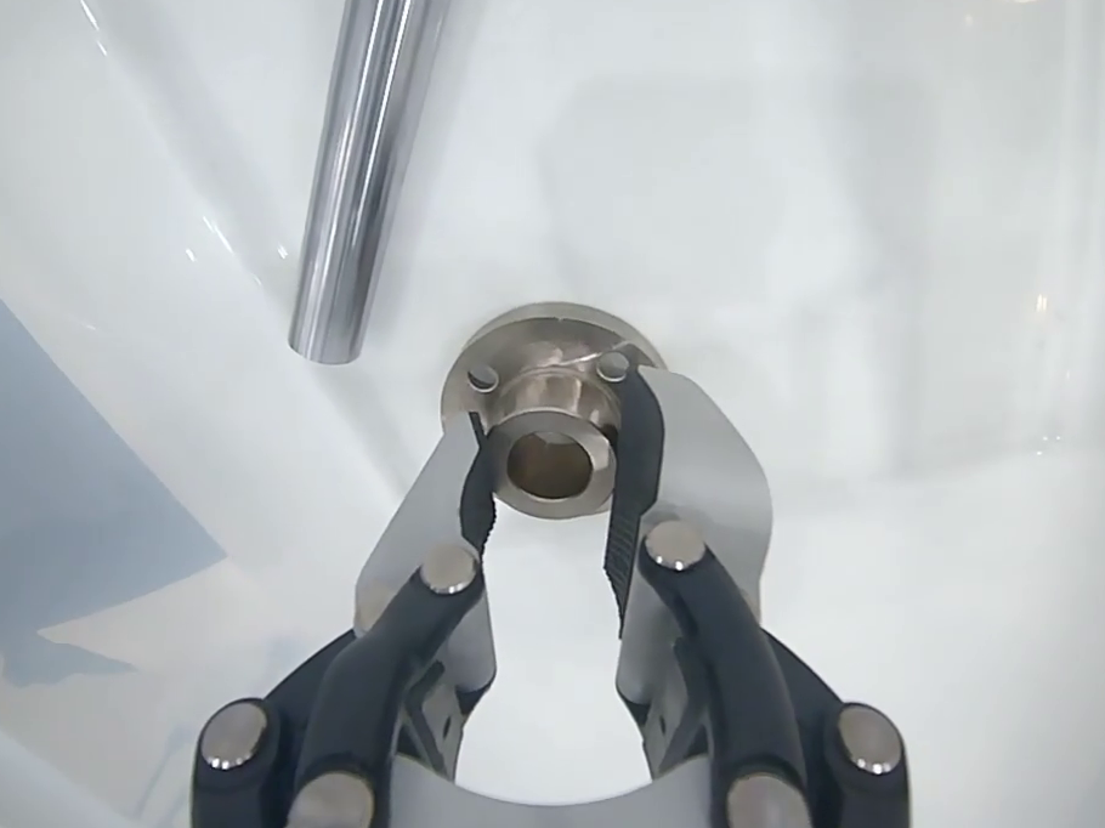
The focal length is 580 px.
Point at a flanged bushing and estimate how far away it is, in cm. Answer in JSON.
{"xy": [545, 466], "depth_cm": 13.7}
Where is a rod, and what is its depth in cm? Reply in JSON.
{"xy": [363, 114], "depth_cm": 11.2}
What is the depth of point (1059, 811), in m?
0.24
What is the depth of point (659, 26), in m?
0.12
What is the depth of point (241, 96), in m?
0.12
